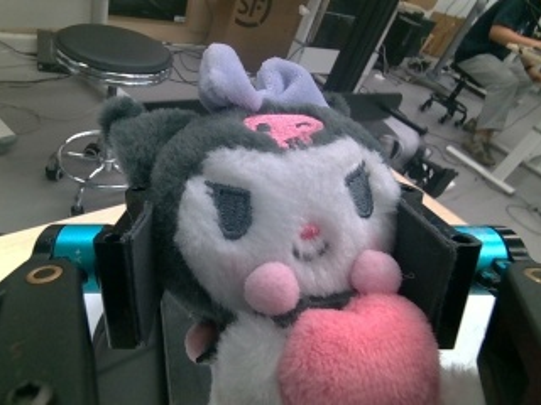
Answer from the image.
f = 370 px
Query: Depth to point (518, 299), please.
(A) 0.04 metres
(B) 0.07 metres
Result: (B)
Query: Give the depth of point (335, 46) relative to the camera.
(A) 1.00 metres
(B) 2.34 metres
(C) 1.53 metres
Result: (B)
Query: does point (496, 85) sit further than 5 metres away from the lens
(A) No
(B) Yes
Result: (A)
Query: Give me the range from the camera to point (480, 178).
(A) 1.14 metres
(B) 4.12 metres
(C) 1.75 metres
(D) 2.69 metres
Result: (D)
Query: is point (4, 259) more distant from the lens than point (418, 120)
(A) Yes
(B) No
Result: (B)
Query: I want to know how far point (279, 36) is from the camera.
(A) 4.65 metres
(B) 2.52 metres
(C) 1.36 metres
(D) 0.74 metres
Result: (B)
